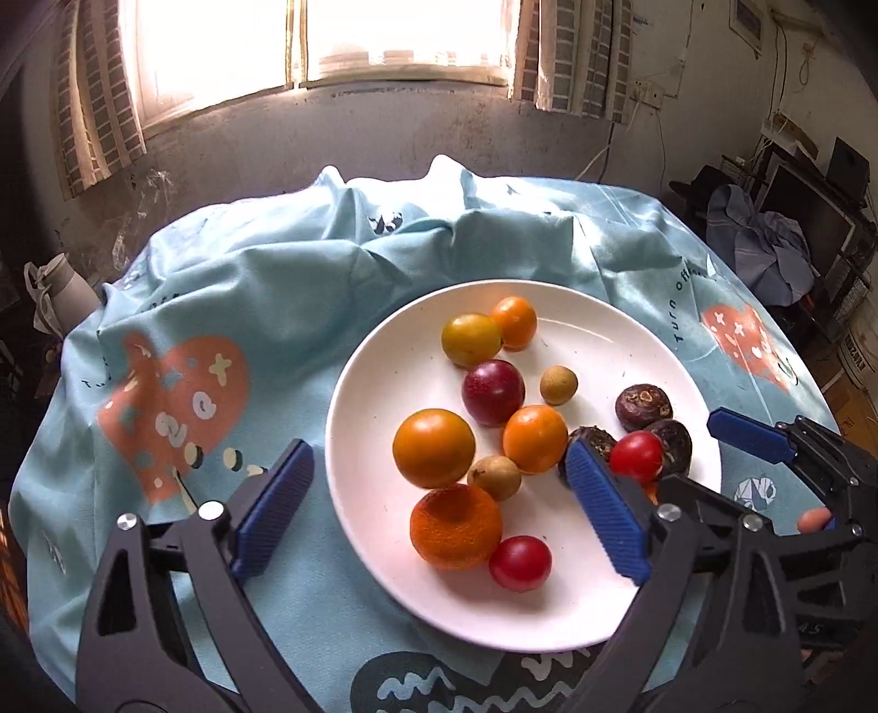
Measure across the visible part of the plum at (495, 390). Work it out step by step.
Physical size ~ 3.8 cm
Edge pixels: (469, 413), (518, 371)
Apparent size = sqrt((518 - 469)**2 + (413 - 371)**2) = 65 px
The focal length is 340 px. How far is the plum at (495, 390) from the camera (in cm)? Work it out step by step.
Distance from the camera = focal length * physical size / apparent size = 340 * 3.8 / 65 = 19.9 cm
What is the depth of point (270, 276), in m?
0.223
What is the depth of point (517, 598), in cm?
13.5
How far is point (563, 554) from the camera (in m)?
0.153
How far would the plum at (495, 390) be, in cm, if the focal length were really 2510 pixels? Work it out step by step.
Distance from the camera = focal length * physical size / apparent size = 2510 * 3.8 / 65 = 146.7 cm
